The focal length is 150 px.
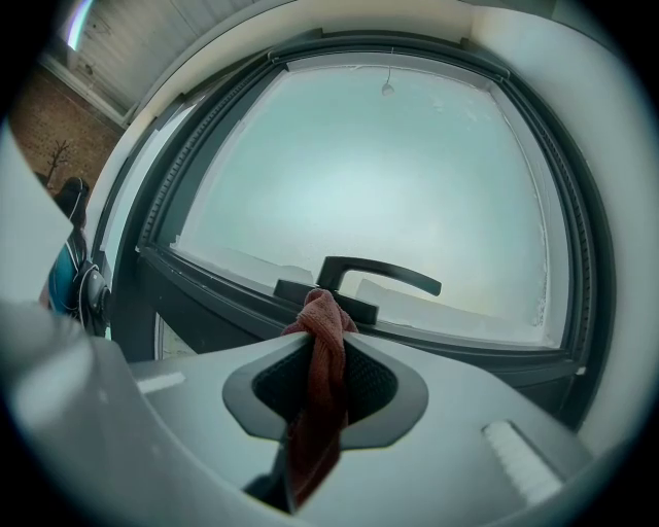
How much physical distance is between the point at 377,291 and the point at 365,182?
0.157 m

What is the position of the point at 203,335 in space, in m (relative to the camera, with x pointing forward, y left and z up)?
(0.146, 0.152, -0.094)

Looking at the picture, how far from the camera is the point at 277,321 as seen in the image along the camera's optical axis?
0.433 feet

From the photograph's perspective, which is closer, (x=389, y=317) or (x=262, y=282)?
(x=389, y=317)

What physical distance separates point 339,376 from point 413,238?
0.585ft

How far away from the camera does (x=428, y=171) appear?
0.663 ft

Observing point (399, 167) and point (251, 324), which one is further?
point (399, 167)

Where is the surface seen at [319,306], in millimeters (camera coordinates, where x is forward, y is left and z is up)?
(102, 6, -33)

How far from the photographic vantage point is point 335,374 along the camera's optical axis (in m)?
0.083

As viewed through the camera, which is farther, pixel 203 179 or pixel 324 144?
pixel 203 179

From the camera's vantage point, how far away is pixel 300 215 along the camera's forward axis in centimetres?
22.6

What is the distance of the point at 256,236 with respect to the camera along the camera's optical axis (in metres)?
0.235

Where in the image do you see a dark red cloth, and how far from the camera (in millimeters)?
(323, 350), 86 millimeters

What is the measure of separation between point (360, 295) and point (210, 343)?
0.190 metres

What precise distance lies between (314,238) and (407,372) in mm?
186

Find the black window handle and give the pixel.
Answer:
(382, 270)

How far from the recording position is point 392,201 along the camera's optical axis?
20.3 cm

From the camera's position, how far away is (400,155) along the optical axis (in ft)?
0.708

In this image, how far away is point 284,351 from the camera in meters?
0.070
